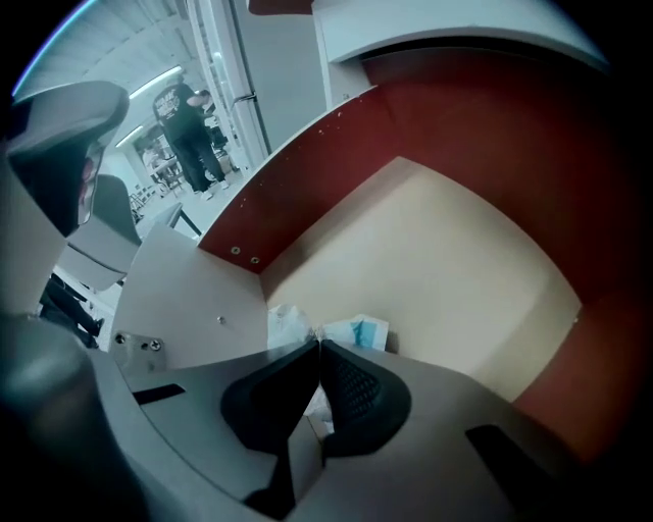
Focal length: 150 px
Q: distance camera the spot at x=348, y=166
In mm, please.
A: The spot at x=348, y=166 sits about 156 mm away.
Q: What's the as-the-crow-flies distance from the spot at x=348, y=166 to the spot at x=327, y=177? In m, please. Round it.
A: About 0.03 m, straight-line.
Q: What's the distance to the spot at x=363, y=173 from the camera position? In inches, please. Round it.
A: The spot at x=363, y=173 sits about 7 in away.
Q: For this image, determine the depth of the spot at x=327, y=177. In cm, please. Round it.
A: It's 16 cm away.
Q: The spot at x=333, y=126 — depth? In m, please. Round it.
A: Roughly 0.12 m.
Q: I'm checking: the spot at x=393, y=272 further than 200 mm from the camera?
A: No.
